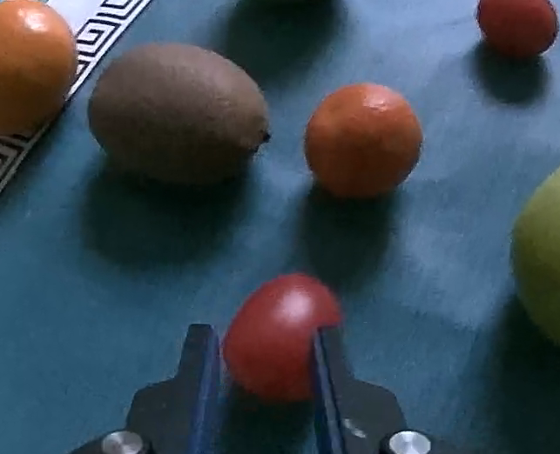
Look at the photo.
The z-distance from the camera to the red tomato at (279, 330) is 4.9 inches.
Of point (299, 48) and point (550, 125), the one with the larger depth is point (299, 48).
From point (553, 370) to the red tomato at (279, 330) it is 3.3 inches.
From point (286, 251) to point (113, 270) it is 2.3 inches.
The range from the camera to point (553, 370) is 5.4 inches.
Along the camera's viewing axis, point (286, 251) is 6.6 inches out.
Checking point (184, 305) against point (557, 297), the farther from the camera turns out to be point (184, 305).
